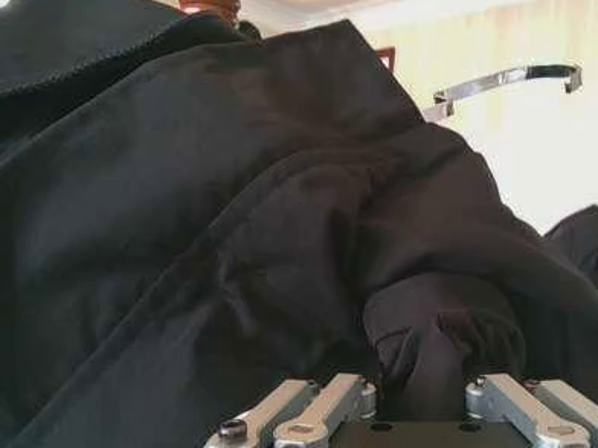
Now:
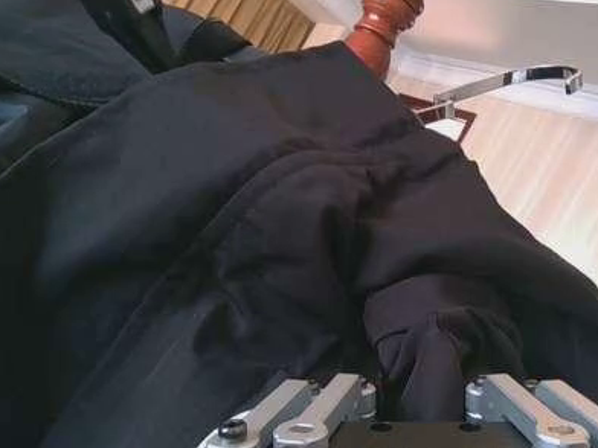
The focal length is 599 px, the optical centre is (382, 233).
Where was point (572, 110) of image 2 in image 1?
[480, 3]
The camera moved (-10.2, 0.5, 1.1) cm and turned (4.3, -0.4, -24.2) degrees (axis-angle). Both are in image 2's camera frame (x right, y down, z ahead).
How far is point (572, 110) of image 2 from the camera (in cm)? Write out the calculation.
Same point in image 1: (480, 3)
Lens distortion: small
With the camera's turn undone = (480, 3) rotated by (-4.3, 0.4, 24.2) degrees = (557, 111)
Shift in x = 557 - 572 = -15 px
Pixels from centre = 557 - 382 = 175 px
Depth = (focal length * move right - pixels from centre * move ahead) / shift = (599 * (-10.2) - 175 * 1.1) / (-15) = (-6109.8 - 192.5) / (-15) = -6302.3 / (-15) = 420.2 cm
